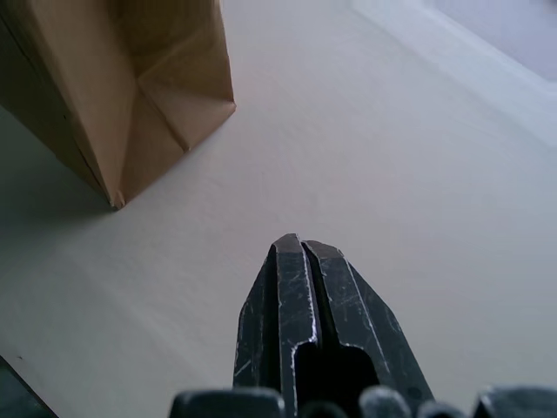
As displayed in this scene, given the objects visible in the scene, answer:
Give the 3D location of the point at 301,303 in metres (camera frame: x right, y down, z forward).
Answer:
(0.005, 0.018, 0.065)

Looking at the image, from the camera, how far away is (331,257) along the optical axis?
7.7 centimetres

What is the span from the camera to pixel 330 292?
0.067 metres

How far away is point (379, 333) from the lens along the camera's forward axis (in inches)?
2.41

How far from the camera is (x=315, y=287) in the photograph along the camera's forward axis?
0.233ft

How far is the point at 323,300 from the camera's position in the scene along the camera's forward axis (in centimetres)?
6.7

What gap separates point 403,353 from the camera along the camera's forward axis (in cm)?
5.9

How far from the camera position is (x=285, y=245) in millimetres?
84

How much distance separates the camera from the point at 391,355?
59mm

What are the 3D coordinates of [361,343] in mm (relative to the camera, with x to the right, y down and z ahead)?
(15, 23, 59)

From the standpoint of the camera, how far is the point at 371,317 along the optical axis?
0.064 metres

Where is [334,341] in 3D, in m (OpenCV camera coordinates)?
(0.010, 0.023, 0.059)
